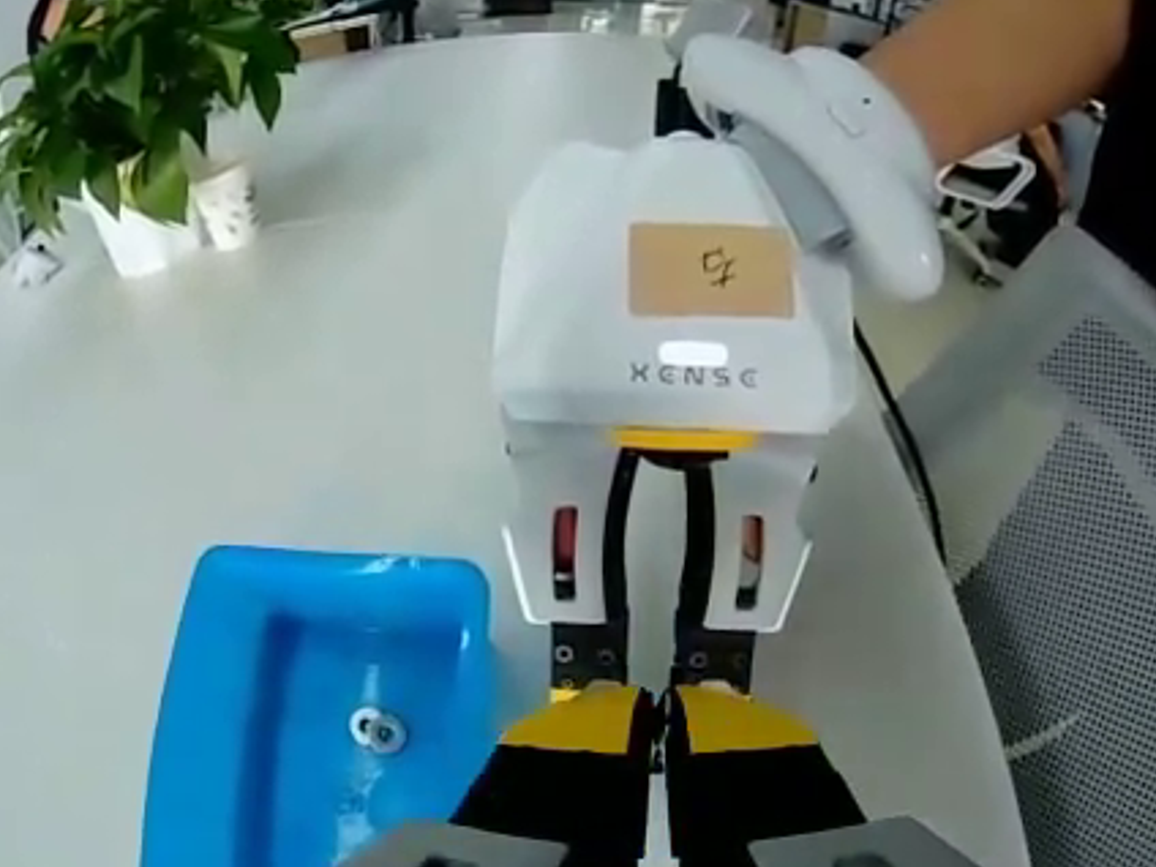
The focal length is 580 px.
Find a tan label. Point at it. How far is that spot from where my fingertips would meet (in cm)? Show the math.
Where the fingertips would meet: pixel (670, 698), depth: about 11.6 cm
Tan label: pixel (688, 268), depth: about 8.6 cm
Forward = object depth - fingertip depth = 8.6 - 11.6 = -3.0 cm
Right of the fingertips: about 0.2 cm
Down from the fingertips: about -8.3 cm
Straight-line distance = sqrt(forward^2 + right^2 + down^2) = sqrt((-3.0)^2 + 0.2^2 + (-8.3)^2) = 8.8 cm
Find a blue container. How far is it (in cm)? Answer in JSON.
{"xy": [295, 642], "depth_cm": 19.9}
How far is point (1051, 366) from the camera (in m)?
0.252
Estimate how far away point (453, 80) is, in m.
0.840
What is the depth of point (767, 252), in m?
0.086
